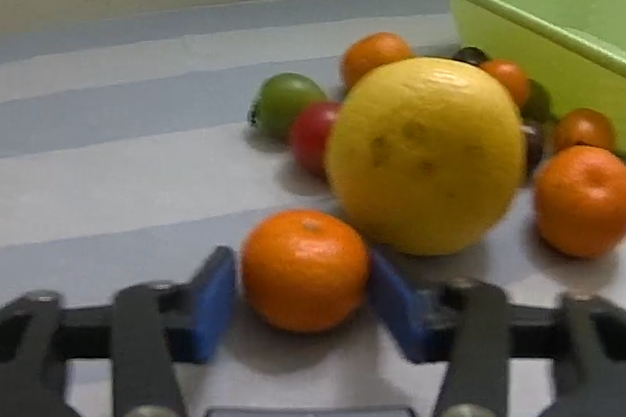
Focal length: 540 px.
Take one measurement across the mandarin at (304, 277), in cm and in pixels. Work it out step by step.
Real size ≈ 3.3 cm
Opposite edges: (304, 209), (304, 334)
Size in pixels = 334 − 209 = 125 px
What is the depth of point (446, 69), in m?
0.152
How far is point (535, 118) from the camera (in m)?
0.253
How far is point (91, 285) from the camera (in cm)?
15.2
